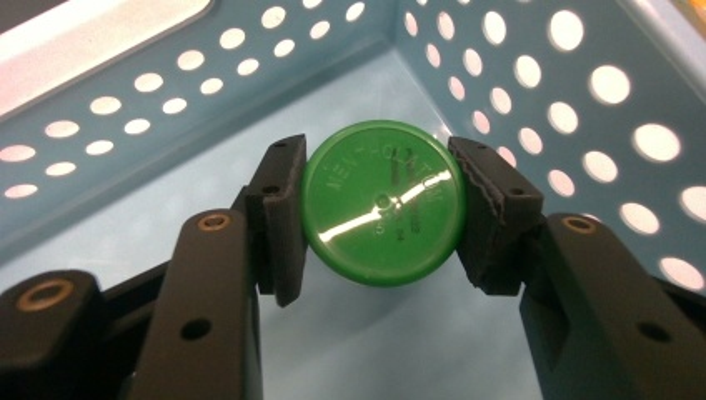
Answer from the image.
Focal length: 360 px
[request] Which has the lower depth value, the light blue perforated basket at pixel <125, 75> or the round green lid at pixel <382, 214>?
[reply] Looks like the round green lid.
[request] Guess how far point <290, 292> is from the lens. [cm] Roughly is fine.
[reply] 8 centimetres from the camera.
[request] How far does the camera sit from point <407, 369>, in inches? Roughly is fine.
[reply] Its depth is about 5 inches.
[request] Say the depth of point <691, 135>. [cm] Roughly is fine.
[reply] The camera is 7 centimetres from point <691, 135>.
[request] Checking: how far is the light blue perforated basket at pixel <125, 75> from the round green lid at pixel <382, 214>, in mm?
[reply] The distance is about 93 millimetres.
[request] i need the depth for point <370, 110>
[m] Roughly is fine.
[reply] Its depth is about 0.15 metres.
